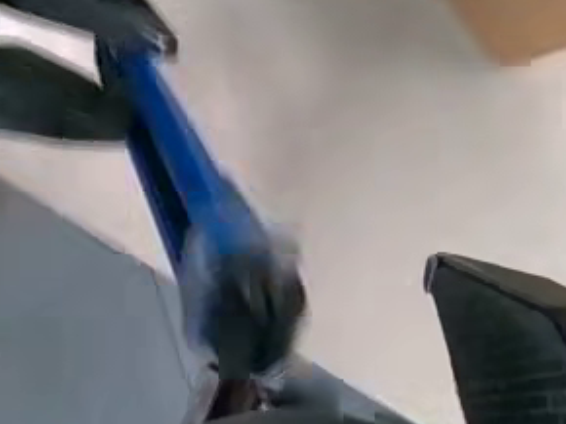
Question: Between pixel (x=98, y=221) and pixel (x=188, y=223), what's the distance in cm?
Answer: 13.2

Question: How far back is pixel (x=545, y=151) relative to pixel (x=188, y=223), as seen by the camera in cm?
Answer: 6.3

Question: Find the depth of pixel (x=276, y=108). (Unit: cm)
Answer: 23.5

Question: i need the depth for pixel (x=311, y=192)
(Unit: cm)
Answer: 22.0

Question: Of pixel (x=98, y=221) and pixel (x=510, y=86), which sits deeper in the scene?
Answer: pixel (x=98, y=221)

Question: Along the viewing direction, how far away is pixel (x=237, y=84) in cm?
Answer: 24.7

